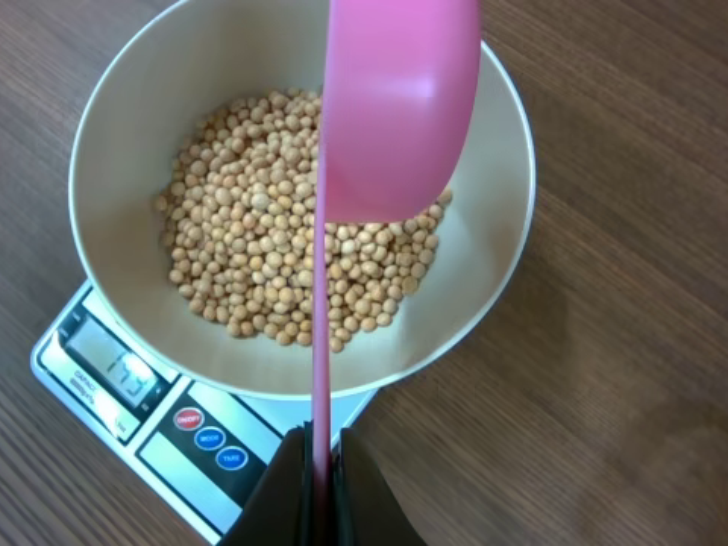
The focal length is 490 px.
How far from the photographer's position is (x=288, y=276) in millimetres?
217

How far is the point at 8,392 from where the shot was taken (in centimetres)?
25.0

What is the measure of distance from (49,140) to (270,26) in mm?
170

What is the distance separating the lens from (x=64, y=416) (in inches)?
9.79

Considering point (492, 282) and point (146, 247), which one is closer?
point (492, 282)

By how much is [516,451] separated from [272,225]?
16.6cm

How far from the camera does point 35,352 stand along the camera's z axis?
9.45 inches

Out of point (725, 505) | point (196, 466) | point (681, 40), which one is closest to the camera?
point (196, 466)

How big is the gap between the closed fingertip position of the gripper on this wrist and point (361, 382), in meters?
0.070

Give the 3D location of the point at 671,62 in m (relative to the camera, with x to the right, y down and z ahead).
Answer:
(0.183, -0.126, 0.307)

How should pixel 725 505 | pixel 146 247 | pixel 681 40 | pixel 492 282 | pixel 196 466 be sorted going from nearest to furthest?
pixel 492 282 → pixel 146 247 → pixel 196 466 → pixel 725 505 → pixel 681 40

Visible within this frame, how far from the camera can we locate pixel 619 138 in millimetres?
295

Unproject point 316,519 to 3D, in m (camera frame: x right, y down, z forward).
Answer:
(-0.007, 0.036, 0.072)

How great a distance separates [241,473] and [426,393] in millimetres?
100

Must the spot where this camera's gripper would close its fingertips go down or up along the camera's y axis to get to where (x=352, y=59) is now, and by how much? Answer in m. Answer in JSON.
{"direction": "up", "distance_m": 0.076}

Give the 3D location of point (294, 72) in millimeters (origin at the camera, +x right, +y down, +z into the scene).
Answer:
(-33, -96, 231)

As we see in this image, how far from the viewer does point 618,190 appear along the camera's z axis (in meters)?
0.287

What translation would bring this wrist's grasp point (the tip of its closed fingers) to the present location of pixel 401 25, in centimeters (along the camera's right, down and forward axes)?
(1.5, -8.3, 0.2)

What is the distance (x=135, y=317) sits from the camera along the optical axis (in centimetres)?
16.7

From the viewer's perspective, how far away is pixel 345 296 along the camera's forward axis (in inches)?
8.71

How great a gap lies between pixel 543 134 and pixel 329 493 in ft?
0.886

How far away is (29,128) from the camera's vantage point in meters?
0.285

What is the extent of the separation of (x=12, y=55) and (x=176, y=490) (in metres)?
0.287

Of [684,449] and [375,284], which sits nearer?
[375,284]

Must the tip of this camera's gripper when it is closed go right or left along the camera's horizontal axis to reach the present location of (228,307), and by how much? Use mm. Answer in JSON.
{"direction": "left", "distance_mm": 54}

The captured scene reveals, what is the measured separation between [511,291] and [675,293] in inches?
3.42
